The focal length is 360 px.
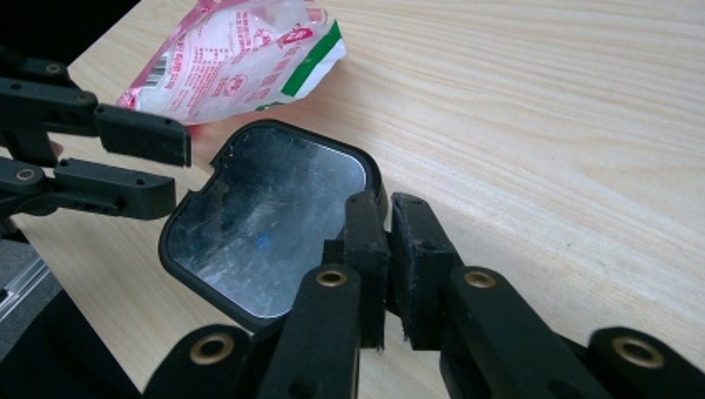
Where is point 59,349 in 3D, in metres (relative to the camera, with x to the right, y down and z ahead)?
(-0.249, 0.128, 0.305)

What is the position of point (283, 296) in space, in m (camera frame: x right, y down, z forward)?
(-0.019, 0.027, 0.100)

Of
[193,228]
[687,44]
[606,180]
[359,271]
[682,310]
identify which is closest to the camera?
[359,271]

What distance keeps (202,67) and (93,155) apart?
0.430 ft

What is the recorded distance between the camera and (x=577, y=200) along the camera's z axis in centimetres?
19.1

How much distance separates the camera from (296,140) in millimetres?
133

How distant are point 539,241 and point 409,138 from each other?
0.099 metres

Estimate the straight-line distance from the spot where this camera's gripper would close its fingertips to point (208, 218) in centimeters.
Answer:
6.0

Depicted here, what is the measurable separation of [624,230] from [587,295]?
0.039 m

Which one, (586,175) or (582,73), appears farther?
(582,73)

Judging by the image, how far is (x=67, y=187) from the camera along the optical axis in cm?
13.5

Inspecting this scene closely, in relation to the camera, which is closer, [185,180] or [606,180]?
[606,180]

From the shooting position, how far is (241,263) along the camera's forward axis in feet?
0.356

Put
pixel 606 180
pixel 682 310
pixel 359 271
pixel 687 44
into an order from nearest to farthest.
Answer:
pixel 359 271
pixel 682 310
pixel 606 180
pixel 687 44

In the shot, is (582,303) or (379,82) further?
(379,82)

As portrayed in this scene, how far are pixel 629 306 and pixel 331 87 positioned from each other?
0.227 metres

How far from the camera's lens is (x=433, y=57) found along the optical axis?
0.869 feet

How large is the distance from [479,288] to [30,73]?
0.671 feet

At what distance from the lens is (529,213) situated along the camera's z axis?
0.639 feet

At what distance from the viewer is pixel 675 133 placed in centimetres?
19.4

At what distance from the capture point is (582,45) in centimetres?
23.6

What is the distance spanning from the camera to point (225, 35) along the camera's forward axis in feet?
0.916

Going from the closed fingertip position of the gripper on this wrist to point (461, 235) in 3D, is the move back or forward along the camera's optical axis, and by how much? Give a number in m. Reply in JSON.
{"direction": "forward", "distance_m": 0.087}

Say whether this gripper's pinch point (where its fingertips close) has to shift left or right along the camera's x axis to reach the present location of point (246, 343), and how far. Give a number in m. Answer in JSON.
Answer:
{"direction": "left", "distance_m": 0.025}

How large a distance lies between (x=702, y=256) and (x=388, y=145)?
0.168 meters

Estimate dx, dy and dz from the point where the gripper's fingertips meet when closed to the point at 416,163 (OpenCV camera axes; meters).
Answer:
(0.032, -0.029, 0.115)

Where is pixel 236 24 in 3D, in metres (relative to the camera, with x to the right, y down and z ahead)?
(-0.088, -0.135, 0.277)
